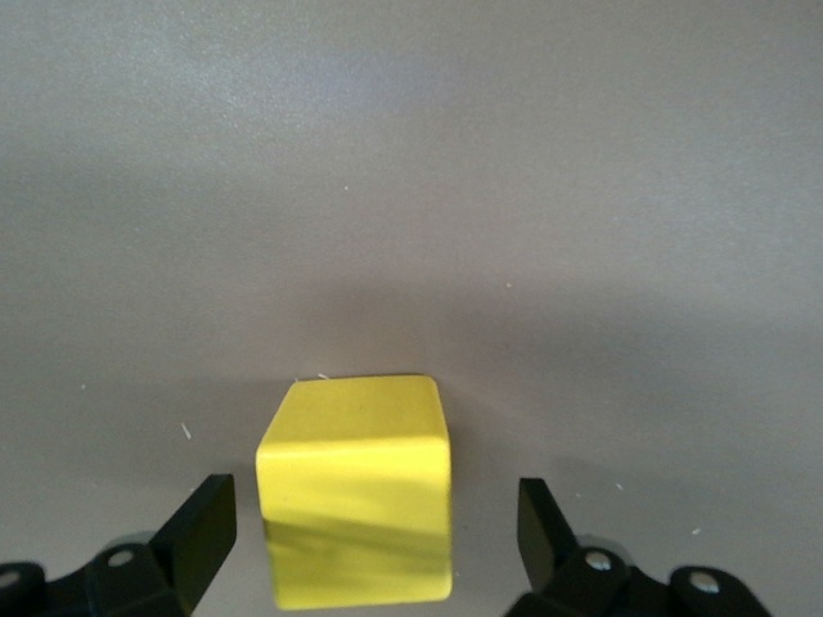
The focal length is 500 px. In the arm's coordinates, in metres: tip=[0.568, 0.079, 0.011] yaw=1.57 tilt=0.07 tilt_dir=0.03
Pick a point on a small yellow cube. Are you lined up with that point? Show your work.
Small yellow cube: at (358, 503)
Going straight down, the gripper lands at: (381, 491)
Offset right in the image ≈ -0.005 m
Offset up in the image ≈ 0.016 m, ignoring height (the point only appears below the landing spot because of the viewpoint)
Image right, in the arm's axes = (cos(yaw), sin(yaw)) = (cos(1.57), sin(1.57)) = (0.001, 1.000)
Image up, in the arm's axes = (-sin(yaw), cos(yaw)) = (-1.000, 0.001)
Move = offset right × image right + offset up × image up = -0.005 × (0.001, 1.000) + 0.016 × (-1.000, 0.001) = (-0.016, -0.005) m
Goal = tip + move = (0.568, 0.079) + (-0.016, -0.005) = (0.552, 0.074) m
Distance to move = √((-0.016)² + (-0.005)²) = 0.017 m
Lined up (within 0.02 m)? 0.017 < 0.02, so yes
